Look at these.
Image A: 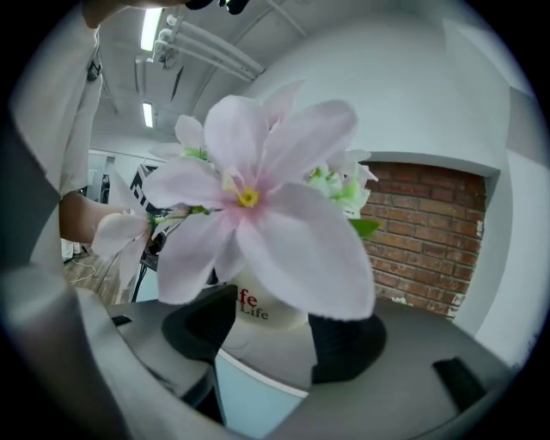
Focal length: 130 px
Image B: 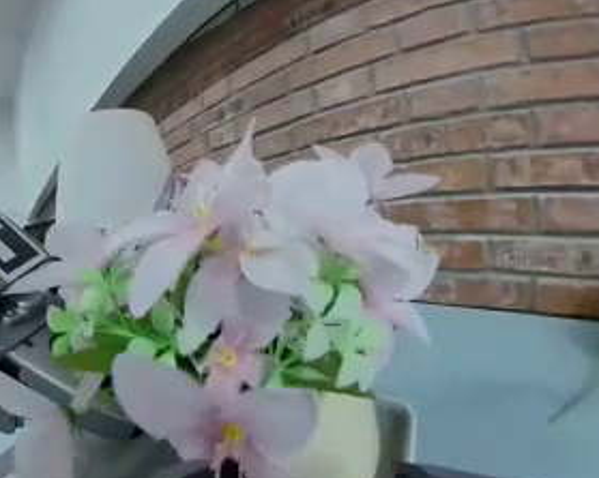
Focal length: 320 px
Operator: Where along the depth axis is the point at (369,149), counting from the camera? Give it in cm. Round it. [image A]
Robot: Roughly 40 cm.
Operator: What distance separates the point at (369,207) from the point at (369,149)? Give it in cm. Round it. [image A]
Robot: Roughly 25 cm.
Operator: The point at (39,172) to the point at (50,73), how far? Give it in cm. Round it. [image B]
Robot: Roughly 96 cm.
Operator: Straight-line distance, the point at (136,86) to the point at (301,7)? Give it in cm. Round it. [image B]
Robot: Roughly 66 cm.
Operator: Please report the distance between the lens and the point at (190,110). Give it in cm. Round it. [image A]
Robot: Roughly 208 cm.
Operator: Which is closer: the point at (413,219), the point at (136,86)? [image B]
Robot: The point at (413,219).
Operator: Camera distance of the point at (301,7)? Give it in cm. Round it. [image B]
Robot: Roughly 57 cm.
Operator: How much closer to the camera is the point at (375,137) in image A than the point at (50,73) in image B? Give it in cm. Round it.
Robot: 117 cm.
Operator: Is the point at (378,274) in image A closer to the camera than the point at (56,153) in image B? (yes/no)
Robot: Yes.
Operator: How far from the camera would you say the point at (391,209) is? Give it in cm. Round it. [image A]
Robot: Roughly 44 cm.
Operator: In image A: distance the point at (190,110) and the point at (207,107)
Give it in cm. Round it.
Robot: Roughly 41 cm.
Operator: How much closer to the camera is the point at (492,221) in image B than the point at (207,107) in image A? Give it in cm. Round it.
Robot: 173 cm.
